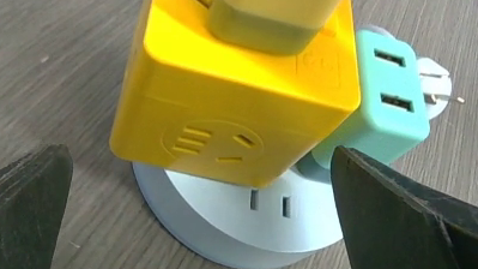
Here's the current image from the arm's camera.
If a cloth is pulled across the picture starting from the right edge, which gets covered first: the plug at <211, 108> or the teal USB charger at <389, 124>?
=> The teal USB charger.
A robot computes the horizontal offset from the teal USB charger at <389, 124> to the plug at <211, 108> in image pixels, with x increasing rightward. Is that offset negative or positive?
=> Negative.
